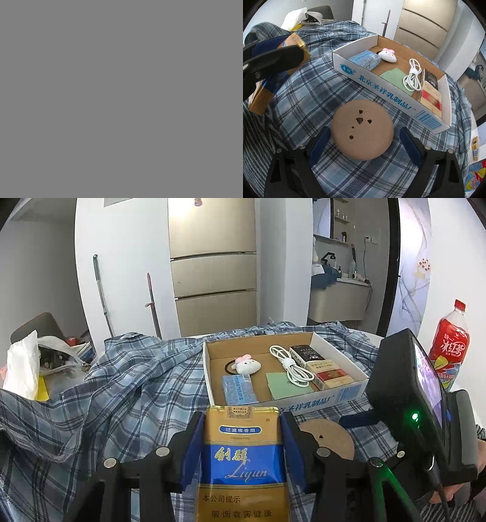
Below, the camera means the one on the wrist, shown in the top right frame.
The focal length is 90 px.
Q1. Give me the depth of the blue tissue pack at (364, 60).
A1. 16.0 cm

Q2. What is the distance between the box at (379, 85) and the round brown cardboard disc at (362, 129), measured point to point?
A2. 6.7 cm

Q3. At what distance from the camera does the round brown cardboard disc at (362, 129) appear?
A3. 10.9 cm

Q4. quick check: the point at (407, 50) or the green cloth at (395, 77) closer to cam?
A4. The green cloth at (395, 77)

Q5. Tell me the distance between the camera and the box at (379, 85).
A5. 13.3 cm

